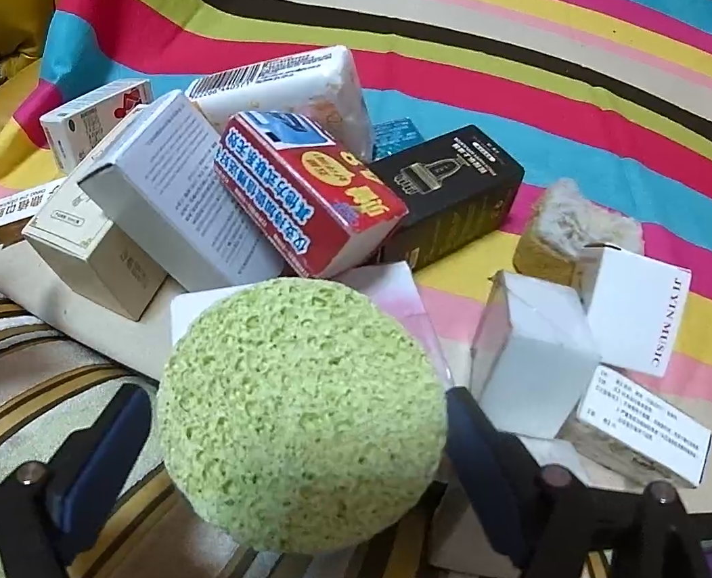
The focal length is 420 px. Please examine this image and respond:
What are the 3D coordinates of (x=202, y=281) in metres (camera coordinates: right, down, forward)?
(-0.059, -0.003, 0.152)

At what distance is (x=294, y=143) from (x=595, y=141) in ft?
0.82

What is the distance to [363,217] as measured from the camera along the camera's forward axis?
11.7 cm

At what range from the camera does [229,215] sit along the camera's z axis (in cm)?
13.9

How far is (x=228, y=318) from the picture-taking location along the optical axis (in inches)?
4.24

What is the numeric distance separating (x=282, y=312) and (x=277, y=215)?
1.26 inches

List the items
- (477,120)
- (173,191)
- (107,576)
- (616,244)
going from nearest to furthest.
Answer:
1. (107,576)
2. (173,191)
3. (616,244)
4. (477,120)

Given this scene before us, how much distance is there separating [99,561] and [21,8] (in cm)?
51.2

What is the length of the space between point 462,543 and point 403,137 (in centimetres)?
17.6

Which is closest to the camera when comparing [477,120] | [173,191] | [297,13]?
[173,191]

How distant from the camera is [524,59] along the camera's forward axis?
0.32 metres

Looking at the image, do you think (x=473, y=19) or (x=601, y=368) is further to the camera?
(x=473, y=19)

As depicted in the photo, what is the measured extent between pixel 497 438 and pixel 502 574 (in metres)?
0.06

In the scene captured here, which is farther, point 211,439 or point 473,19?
point 473,19

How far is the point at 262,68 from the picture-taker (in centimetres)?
15.0

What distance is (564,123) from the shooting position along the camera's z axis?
0.27 meters

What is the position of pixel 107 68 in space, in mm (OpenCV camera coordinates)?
(-210, -195, 278)

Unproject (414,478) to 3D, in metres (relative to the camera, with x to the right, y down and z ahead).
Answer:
(0.016, 0.048, 0.097)

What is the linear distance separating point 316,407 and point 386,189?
7.2cm

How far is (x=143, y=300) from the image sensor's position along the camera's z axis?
0.17 m

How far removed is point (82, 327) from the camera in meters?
0.17

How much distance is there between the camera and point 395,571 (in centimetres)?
10.9

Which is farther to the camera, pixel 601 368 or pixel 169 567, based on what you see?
pixel 601 368
